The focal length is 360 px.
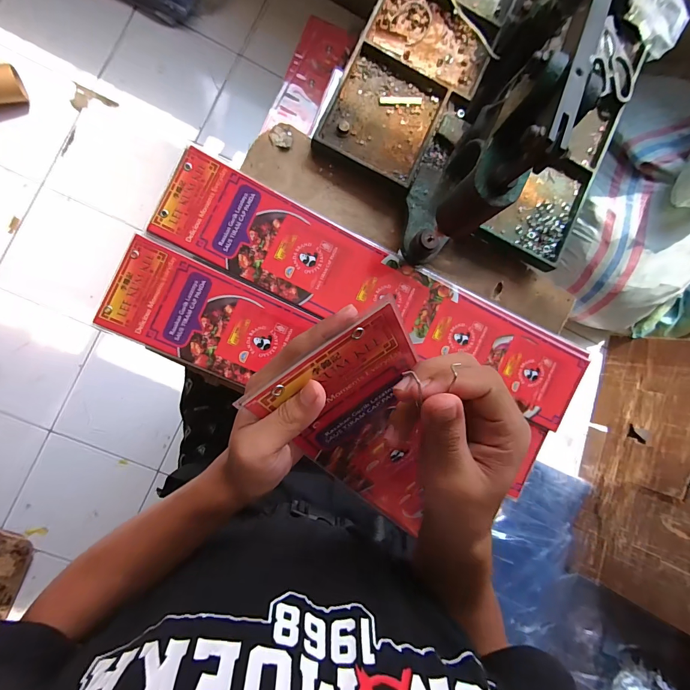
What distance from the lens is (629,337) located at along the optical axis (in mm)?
1293

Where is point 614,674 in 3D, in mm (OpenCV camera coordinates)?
(894, 1095, 1207)

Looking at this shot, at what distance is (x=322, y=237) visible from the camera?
44.4 cm

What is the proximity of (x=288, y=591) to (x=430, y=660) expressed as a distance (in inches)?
3.67

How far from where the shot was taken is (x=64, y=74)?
1.138 m

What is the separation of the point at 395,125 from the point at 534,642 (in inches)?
63.91

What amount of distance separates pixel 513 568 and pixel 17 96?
83.99 inches

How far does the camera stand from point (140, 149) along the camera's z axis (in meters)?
1.140

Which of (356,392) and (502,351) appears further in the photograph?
(502,351)

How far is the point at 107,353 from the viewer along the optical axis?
110.6 centimetres

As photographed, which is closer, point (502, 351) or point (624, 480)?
point (502, 351)

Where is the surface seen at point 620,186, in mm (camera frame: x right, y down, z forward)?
(771, -442, 1016)

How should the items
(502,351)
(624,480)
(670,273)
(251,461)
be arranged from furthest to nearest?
1. (624,480)
2. (670,273)
3. (502,351)
4. (251,461)

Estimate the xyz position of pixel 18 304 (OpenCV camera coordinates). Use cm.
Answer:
(-98.2, -12.2, 109.2)

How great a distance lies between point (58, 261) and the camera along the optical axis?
1.107m

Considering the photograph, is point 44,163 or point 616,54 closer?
point 616,54

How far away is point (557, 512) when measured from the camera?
1271 mm

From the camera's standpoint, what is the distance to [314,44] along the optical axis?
1069 millimetres

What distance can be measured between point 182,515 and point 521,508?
1.301 m

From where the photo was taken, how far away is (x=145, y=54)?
3.827 ft

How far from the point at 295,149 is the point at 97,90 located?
1131 mm

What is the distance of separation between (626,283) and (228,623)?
1287mm

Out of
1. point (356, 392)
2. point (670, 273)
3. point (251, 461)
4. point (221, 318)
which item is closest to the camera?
point (251, 461)
